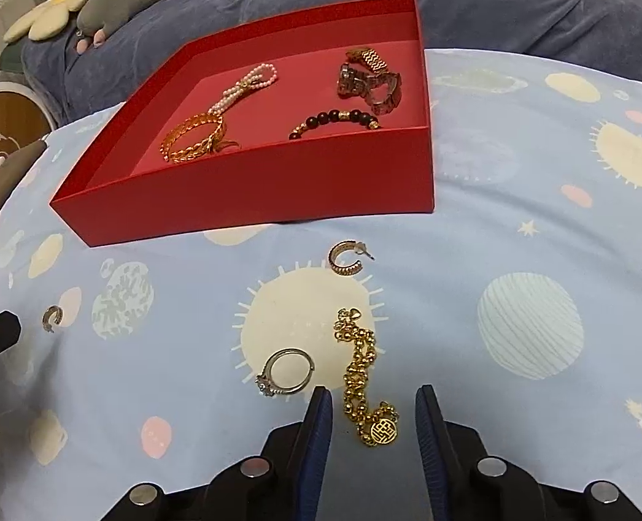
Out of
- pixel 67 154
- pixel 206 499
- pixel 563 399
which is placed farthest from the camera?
pixel 67 154

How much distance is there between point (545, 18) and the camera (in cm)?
50.0

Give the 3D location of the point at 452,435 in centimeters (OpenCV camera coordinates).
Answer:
(3.2, 4.3, 8.2)

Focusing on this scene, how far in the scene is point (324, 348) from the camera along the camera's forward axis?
0.499ft

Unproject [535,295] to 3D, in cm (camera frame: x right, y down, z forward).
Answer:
(8.9, 1.3, 14.0)

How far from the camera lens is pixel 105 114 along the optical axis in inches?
15.89

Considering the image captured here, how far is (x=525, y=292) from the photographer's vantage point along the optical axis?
0.464 feet

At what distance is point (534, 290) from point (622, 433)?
7.2cm

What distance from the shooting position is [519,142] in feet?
0.642

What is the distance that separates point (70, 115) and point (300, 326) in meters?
1.273

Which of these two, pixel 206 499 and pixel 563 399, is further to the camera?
pixel 563 399

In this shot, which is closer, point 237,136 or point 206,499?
point 206,499

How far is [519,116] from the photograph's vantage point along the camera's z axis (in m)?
0.212

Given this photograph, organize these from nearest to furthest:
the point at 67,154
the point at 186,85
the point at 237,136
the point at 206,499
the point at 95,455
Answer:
the point at 206,499 < the point at 95,455 < the point at 237,136 < the point at 186,85 < the point at 67,154

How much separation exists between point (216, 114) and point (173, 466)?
0.842 feet

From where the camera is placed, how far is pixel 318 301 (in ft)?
0.545

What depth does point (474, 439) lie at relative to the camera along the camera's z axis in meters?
0.079

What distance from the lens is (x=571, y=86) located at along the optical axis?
23.0 cm

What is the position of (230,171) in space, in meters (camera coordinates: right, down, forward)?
(-0.043, -0.042, 0.172)

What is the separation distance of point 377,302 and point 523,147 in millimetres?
132

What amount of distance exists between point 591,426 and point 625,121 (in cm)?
22.7

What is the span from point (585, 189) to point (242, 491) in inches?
8.15

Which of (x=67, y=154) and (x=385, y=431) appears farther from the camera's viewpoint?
(x=67, y=154)
